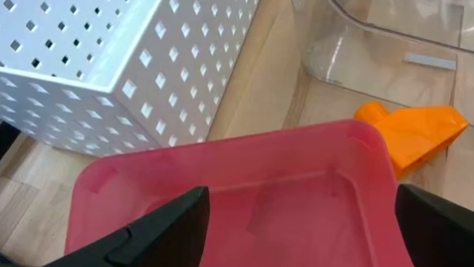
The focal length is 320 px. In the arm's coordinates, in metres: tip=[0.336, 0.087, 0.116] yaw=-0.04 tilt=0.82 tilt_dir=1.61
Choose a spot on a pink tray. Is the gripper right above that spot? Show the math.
Pink tray: at (305, 258)
Where the gripper would land: (306, 252)
Error right in the image ≈ -0.001 m
Error up in the image ≈ -0.004 m
Image right, in the arm's axes = (cos(yaw), sin(yaw)) = (cos(-0.04), sin(-0.04)) = (0.999, -0.040)
Image up, in the arm's axes = (-sin(yaw), cos(yaw)) = (0.040, 0.999)
Move = error right × image right + error up × image up = -0.001 × (0.999, -0.040) + (-0.004) × (0.040, 0.999) = (-0.001, -0.004) m
New position = tip + move = (0.336, 0.087) + (-0.001, -0.004) = (0.335, 0.083) m
Length of the move = √((-0.001)² + (-0.004)²) = 0.004 m
Lined up (within 0.02 m)? 0.004 < 0.02, so yes
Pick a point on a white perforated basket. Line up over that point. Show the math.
White perforated basket: at (99, 40)
Where the gripper would land: (306, 252)
Error right in the image ≈ -0.194 m
Error up in the image ≈ 0.197 m
Image right, in the arm's axes = (cos(yaw), sin(yaw)) = (cos(-0.04), sin(-0.04)) = (0.999, -0.040)
Image up, in the arm's axes = (-sin(yaw), cos(yaw)) = (0.040, 0.999)
Move = error right × image right + error up × image up = -0.194 × (0.999, -0.040) + 0.197 × (0.040, 0.999) = (-0.186, 0.205) m
New position = tip + move = (0.336, 0.087) + (-0.186, 0.205) = (0.150, 0.292) m
Length of the move = √((-0.186)² + 0.205²) = 0.277 m
Lined up before moving (within 0.02 m)? 0.277 ≥ 0.02, so no
